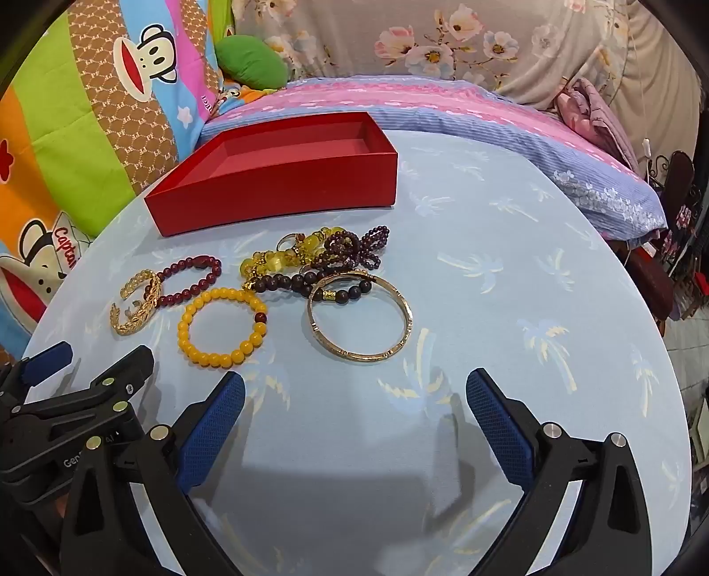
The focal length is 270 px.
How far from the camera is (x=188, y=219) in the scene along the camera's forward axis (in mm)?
220

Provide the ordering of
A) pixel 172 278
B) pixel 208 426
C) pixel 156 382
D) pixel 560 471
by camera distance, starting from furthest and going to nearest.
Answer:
pixel 172 278
pixel 156 382
pixel 208 426
pixel 560 471

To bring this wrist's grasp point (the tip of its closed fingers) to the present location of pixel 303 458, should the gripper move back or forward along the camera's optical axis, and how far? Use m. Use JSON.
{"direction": "back", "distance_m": 0.022}

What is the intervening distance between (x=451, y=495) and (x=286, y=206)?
0.236 m

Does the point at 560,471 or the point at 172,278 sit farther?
the point at 172,278

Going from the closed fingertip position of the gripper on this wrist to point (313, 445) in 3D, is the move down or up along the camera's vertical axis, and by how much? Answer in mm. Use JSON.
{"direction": "down", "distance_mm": 30}

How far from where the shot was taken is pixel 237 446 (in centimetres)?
11.0

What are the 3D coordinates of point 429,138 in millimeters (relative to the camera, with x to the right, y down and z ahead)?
(124, -272, 398)

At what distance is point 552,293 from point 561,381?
7.1 cm

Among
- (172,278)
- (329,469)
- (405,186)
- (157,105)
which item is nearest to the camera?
(329,469)

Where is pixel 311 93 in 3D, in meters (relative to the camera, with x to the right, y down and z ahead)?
(-0.137, -0.636, 0.671)

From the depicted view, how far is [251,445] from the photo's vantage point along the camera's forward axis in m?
0.110

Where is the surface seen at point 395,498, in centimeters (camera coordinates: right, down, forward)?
(1.7, 8.6, 9.4)

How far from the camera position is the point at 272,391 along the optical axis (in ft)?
0.426

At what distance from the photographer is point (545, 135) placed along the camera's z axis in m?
0.446

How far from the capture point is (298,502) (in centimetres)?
9.3

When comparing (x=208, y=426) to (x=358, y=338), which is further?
(x=358, y=338)

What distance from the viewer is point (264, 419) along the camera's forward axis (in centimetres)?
11.9

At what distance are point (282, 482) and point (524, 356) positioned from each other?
0.469 feet

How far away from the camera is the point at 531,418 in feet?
0.230

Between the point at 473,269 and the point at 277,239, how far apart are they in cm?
15.3

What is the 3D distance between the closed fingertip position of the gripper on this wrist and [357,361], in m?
0.011

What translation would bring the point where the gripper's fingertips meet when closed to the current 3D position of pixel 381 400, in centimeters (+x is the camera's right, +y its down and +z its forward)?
(1.1, 1.3, -0.3)

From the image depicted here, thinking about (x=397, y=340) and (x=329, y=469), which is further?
(x=397, y=340)

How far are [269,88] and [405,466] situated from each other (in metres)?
1.140

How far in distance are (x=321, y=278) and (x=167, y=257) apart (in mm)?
160

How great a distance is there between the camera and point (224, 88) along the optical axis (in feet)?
2.141
